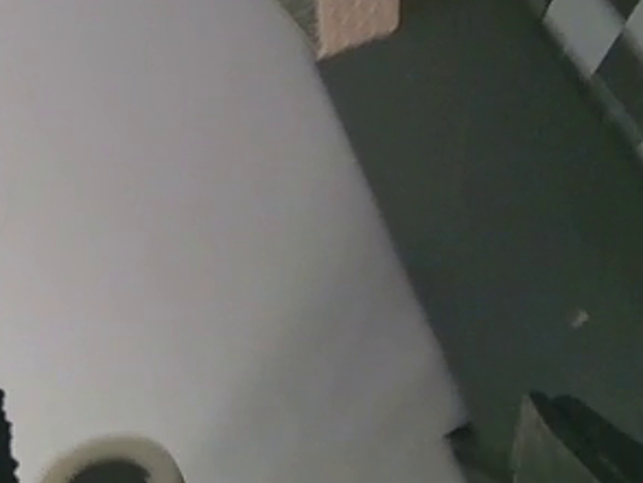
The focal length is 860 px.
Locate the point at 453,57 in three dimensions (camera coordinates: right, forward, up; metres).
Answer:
(0.071, 0.460, 0.099)

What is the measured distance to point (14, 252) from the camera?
705 millimetres

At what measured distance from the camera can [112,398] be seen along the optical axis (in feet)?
2.343

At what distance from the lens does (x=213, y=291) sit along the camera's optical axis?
737 millimetres

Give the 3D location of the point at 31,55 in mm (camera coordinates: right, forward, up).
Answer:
(-253, 718, 162)

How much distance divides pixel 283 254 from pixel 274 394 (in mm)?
118

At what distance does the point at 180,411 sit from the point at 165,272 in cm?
11.7

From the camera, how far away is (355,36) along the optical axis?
49.9 cm

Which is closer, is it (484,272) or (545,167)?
(545,167)

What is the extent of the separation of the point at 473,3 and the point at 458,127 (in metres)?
0.095

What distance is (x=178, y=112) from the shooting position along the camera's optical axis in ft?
2.432

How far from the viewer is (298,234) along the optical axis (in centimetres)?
75.6

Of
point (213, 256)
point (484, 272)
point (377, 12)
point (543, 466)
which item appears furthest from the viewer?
point (213, 256)

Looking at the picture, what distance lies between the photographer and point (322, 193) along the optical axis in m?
0.762

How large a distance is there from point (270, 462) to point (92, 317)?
0.191 meters

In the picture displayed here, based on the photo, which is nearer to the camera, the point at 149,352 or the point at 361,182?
the point at 149,352

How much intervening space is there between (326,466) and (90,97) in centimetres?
37.5

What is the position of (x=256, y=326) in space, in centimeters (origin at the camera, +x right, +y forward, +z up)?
(-5.6, 74.3, -7.2)

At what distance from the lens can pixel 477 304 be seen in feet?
1.907

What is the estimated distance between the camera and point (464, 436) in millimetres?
748

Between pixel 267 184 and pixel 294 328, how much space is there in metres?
0.126

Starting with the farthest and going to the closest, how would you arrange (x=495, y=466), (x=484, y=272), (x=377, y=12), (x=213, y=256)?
(x=213, y=256) → (x=495, y=466) → (x=484, y=272) → (x=377, y=12)

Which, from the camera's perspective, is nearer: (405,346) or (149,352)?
(149,352)
